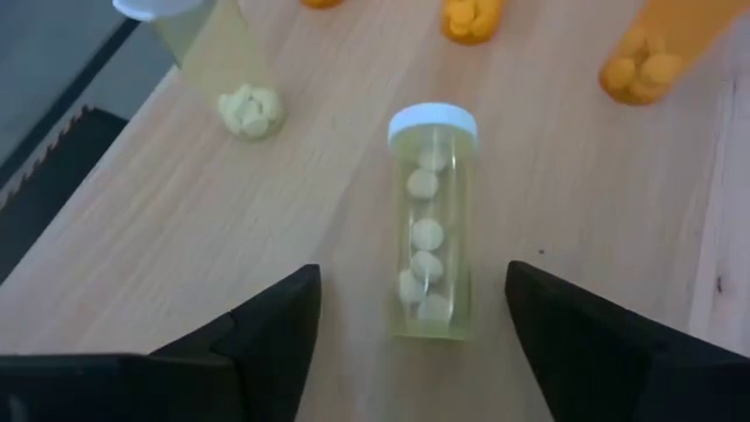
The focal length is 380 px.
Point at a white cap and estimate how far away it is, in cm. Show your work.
Pixel: (428, 113)
Edge pixels: (389, 125), (476, 123)
Apparent span = √((476 - 389)² + (125 - 123)²) = 87 px
Physical span ≈ 2.5 cm
Distance from the camera = focal length × physical span / apparent span = 380 × 2.5 / 87 = 10.9 cm
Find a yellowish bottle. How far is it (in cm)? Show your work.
Pixel: (434, 141)
Edge pixels: (425, 337), (434, 103)
Apparent span = √((434 - 425)² + (337 - 103)²) = 234 px
Physical span ≈ 6.5 cm
Distance from the camera = focal length × physical span / apparent span = 380 × 6.5 / 234 = 10.6 cm
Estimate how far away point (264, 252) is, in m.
0.118
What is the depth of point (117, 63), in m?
1.475
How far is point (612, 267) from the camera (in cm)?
10.9
